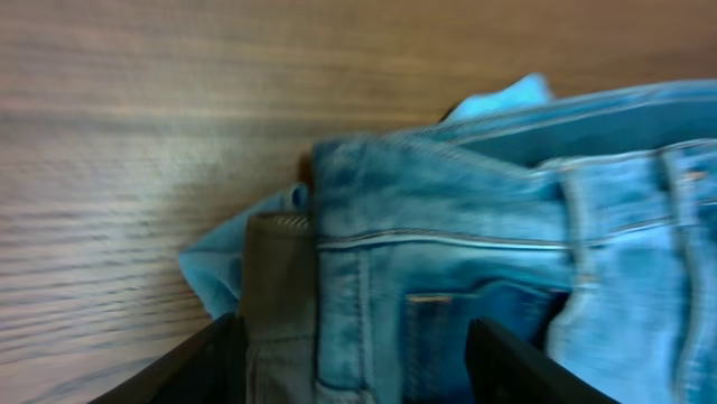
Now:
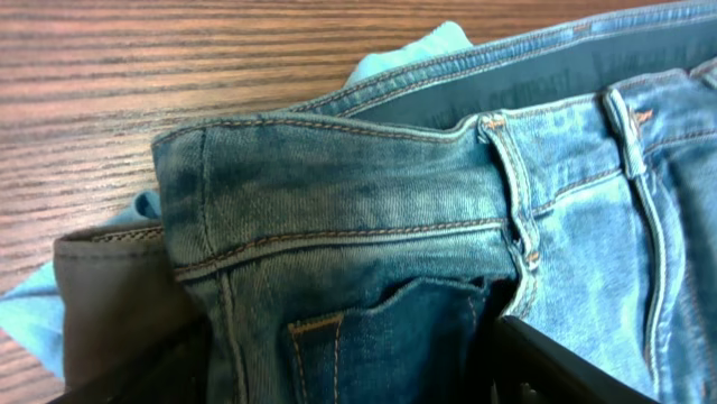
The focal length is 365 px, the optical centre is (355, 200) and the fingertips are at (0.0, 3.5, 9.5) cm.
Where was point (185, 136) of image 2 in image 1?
[347, 146]
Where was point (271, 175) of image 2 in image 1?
[405, 184]
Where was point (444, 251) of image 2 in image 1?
[520, 261]
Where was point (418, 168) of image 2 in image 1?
[507, 195]
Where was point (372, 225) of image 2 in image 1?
[472, 232]
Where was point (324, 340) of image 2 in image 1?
[433, 313]
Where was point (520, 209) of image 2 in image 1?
[579, 238]
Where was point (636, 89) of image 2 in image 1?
[691, 151]
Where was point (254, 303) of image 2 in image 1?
[385, 275]
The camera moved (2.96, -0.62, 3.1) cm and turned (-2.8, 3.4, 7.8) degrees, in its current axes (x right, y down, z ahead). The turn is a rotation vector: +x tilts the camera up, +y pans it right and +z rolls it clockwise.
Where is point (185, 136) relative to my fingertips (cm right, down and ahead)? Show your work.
Same point in image 1: (347, 146)
Lens distortion: small
Without the rotation = (347, 146) rotated by (2.8, -3.4, -7.8) degrees = (317, 131)
Parallax in x = 317 - 185 = 132 px
Pixels from centre = 317 - 355 = -38 px
Depth = (focal length × move right - pixels from centre × move ahead) / parallax = (365 × 2.96 - (-38) × 3.1) / 132 = (1080.4 - (-117.8)) / 132 = 1198.2 / 132 = 9.1 cm
Right of the camera = (x - centre x) × depth / focal length = (185 - 355) × 9.1 / 365 = -4.2 cm
Down from the camera = (y - centre y) × depth / focal length = (136 - 200) × 9.1 / 365 = -1.6 cm
From the fingertips = (right, down, depth) - fingertips = (-4.2, -1.6, 9.1) - (0.0, 3.5, 9.5) = (-4.2, -5.1, -0.4) cm
Would the fingertips close on that exact spot? no
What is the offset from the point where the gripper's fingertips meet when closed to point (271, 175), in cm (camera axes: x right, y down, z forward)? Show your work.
Same point in image 1: (405, 184)
Lens distortion: small
Without the rotation = (405, 184) rotated by (2.8, -3.4, -7.8) degrees = (379, 161)
Parallax in x = 379 - 271 = 108 px
Pixels from centre = 379 - 355 = 24 px
Depth = (focal length × move right - pixels from centre × move ahead) / parallax = (365 × 2.96 - 24 × 3.1) / 108 = (1080.4 - 74.4) / 108 = 1006 / 108 = 9.3 cm
Right of the camera = (x - centre x) × depth / focal length = (271 - 355) × 9.3 / 365 = -2.1 cm
Down from the camera = (y - centre y) × depth / focal length = (175 - 200) × 9.3 / 365 = -0.6 cm
From the fingertips = (right, down, depth) - fingertips = (-2.1, -0.6, 9.3) - (0.0, 3.5, 9.5) = (-2.1, -4.1, -0.2) cm
Would the fingertips close on that exact spot? no
